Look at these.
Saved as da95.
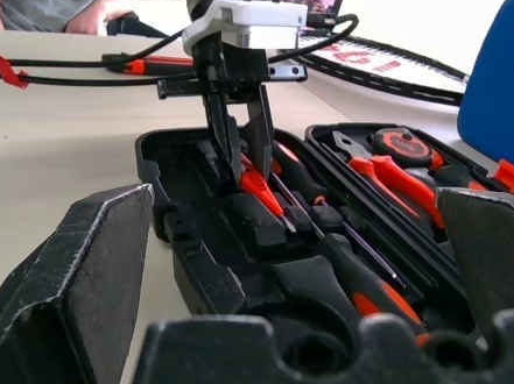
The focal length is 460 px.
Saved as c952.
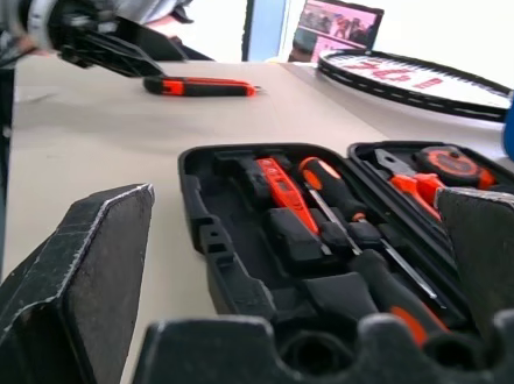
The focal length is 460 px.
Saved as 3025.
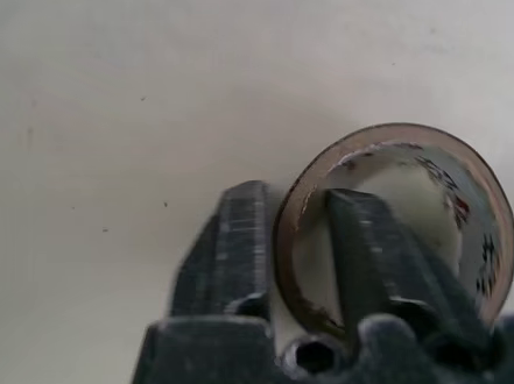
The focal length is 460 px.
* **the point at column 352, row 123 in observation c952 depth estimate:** 52 centimetres
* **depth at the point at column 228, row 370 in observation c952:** 5 centimetres
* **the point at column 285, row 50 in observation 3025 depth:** 12 centimetres
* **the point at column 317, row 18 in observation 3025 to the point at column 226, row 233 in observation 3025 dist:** 7 centimetres
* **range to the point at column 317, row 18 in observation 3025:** 12 centimetres
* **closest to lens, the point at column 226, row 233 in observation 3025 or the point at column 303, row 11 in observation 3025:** the point at column 226, row 233 in observation 3025
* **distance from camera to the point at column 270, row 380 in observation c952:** 5 centimetres
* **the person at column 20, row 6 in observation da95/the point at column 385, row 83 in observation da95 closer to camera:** the point at column 385, row 83 in observation da95
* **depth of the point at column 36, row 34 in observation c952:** 40 centimetres
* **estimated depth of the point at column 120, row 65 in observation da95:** 50 centimetres
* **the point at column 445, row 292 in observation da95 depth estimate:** 25 centimetres
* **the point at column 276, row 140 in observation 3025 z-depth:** 11 centimetres
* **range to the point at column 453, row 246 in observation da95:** 10 centimetres
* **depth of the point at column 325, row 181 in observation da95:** 33 centimetres
